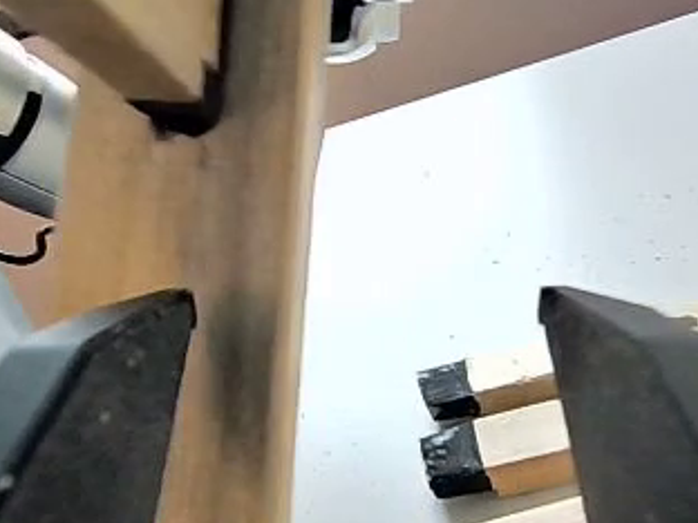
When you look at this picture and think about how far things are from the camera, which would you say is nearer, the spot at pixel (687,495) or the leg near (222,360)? the spot at pixel (687,495)
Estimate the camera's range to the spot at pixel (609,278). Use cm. 40.3 cm
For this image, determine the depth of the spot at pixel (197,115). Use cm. 12.0 cm
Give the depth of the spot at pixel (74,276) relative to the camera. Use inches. 5.1 in
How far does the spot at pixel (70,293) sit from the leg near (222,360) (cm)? 3.5 cm
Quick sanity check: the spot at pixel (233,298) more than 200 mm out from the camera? no
